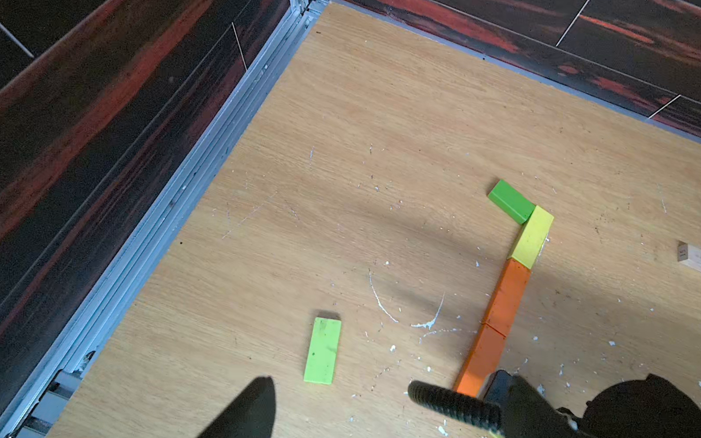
> Next: the spot at pixel column 286, row 278 or the spot at pixel column 240, row 6, which is closer to the camera?
spot at pixel column 286, row 278
> Which would the camera see as farther away: the spot at pixel column 79, row 96 or the spot at pixel column 402, row 41?
spot at pixel column 402, row 41
> Looking at this photo, what's the depth of the spot at pixel column 692, row 72, in cm? Round it. Number only.
41
> How far does the spot at pixel column 576, row 401 lie from the point of view of this shot, in cm? Round it. Number only.
32
> How far is the spot at pixel column 447, row 30 from where the picture was taken, in cm? Round it. Number only.
54
> How far would I have to move to get from the spot at pixel column 402, row 41 to the spot at pixel column 79, row 96 in a straight line, in cm? Round it. Number only.
45
